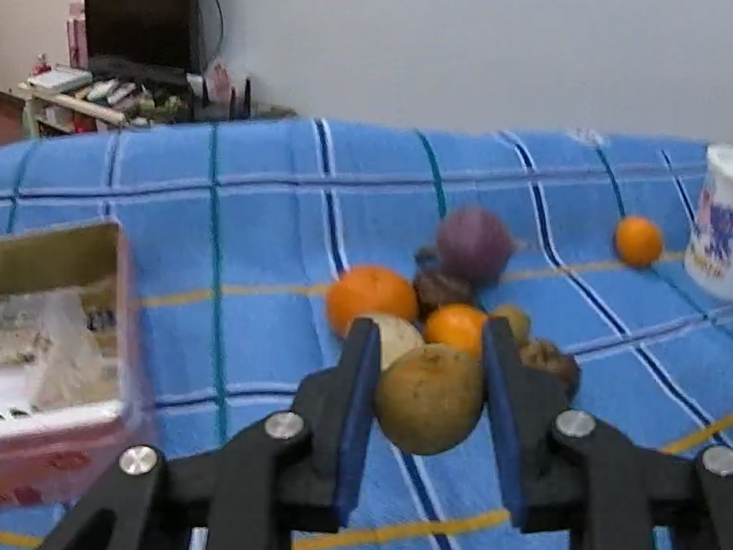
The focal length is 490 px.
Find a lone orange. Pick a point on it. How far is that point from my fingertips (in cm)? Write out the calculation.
Where the fingertips would meet: at (429, 338), depth ≈ 13.1 cm
Lone orange: at (638, 242), depth ≈ 34.9 cm
Ahead = object depth − fingertip depth = 34.9 − 13.1 = 21.8 cm
Right of the fingertips ≈ 16.0 cm
Down from the fingertips ≈ -1.1 cm
Total distance = √(ahead² + right² + down²) = √(21.8² + 16.0² + (-1.1)²) = 27.1 cm
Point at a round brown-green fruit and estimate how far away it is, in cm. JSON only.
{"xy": [430, 399], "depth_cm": 10.0}
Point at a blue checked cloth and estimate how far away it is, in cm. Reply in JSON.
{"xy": [253, 224], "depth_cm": 30.7}
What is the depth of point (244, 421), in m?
0.20
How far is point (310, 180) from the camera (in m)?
0.33
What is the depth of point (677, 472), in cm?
6.8
